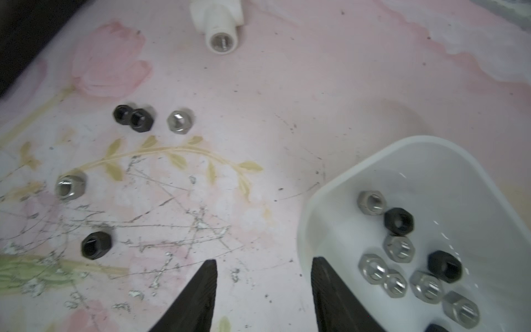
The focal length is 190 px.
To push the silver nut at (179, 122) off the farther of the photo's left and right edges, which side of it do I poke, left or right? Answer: left
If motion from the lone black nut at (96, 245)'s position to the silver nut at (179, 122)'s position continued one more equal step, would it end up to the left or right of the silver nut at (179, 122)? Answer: right
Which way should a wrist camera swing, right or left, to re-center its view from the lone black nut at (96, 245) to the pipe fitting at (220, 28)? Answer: right
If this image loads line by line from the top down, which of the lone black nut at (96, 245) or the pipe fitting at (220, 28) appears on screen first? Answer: the pipe fitting
